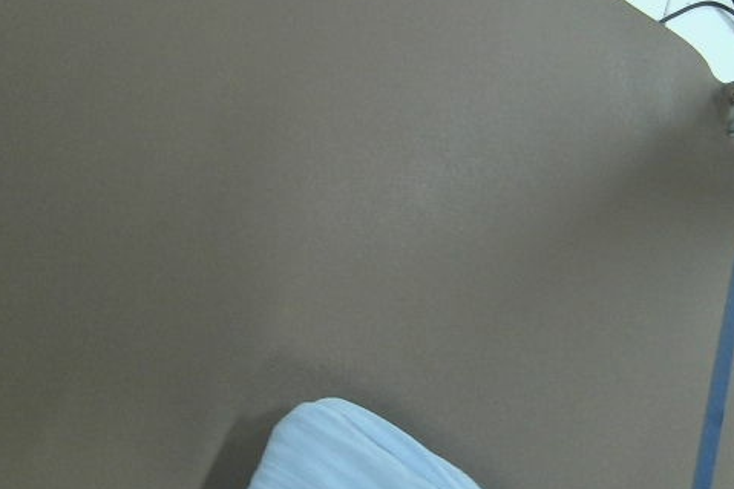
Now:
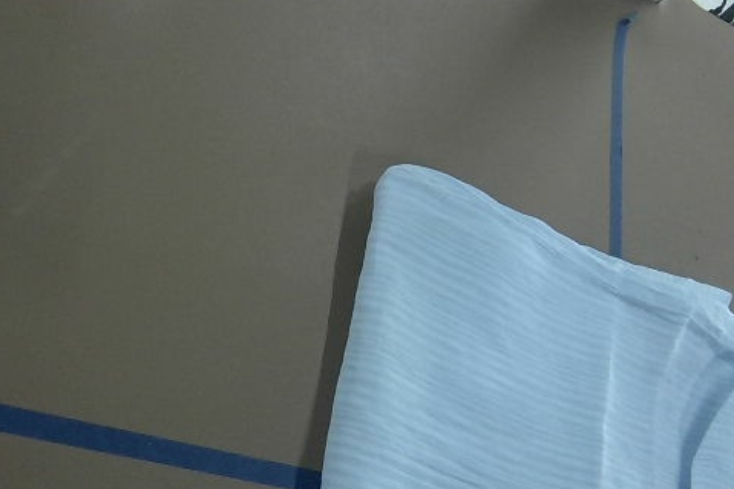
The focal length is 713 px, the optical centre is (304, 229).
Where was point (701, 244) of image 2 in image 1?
out of view
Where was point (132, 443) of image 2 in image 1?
out of view
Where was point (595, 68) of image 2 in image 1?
[703, 282]
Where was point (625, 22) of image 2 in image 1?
out of view
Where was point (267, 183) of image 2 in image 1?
[83, 383]
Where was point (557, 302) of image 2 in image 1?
out of view
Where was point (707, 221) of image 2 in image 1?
out of view
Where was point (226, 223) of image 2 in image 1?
out of view
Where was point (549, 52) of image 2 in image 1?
[637, 245]
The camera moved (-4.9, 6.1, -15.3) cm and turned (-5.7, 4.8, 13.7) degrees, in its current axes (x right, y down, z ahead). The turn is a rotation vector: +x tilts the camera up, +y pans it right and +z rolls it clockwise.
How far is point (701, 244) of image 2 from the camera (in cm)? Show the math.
Match in image 1: out of view, so can't triangulate
Depth ≈ 47.3 cm
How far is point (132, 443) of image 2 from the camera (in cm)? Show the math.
Match in image 1: out of view, so can't triangulate
Depth ≈ 28.6 cm
